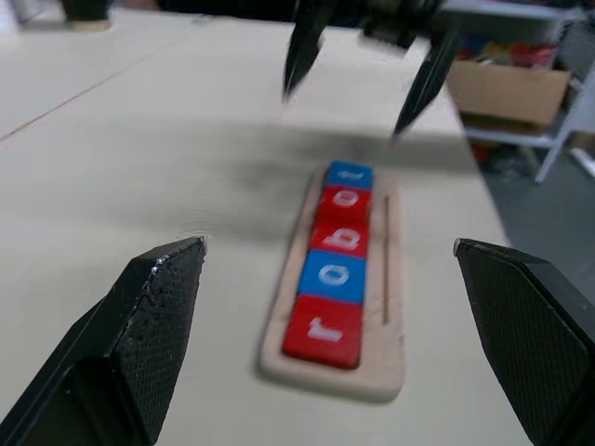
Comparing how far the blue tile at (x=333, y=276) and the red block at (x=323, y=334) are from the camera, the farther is the blue tile.
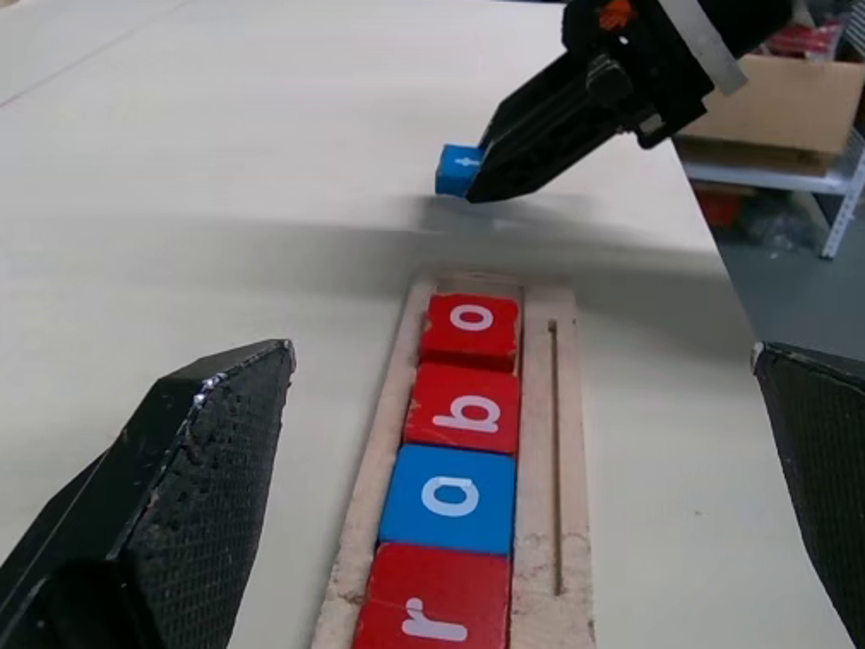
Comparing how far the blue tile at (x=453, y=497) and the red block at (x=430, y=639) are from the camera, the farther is the blue tile.
